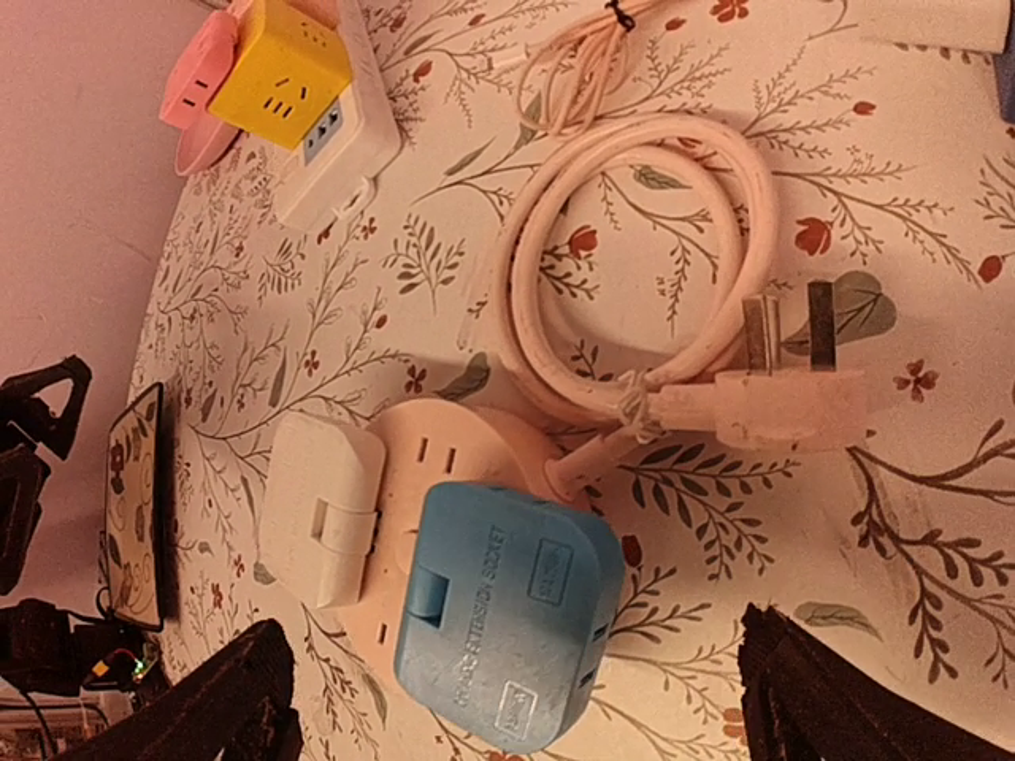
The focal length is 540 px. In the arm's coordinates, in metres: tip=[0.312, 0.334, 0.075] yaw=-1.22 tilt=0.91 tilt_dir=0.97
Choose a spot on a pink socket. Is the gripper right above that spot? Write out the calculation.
Pink socket: at (452, 452)
Where the gripper would land: (577, 633)
Gap right in the picture ≈ -0.050 m
Gap up in the picture ≈ 0.046 m
Picture right, in the arm's axes = (cos(yaw), sin(yaw)) = (cos(-1.22), sin(-1.22)) = (0.344, -0.939)
Picture up, in the arm's axes = (-sin(yaw), cos(yaw)) = (0.939, 0.344)
Move = gap right × picture right + gap up × picture up = -0.050 × (0.344, -0.939) + 0.046 × (0.939, 0.344) = (0.026, 0.063) m
New position = tip + move = (0.312, 0.334) + (0.026, 0.063) = (0.338, 0.397) m
Distance to move = √(0.026² + 0.063²) = 0.068 m
Lined up (within 0.02 m)? 0.068 ≥ 0.02, so no
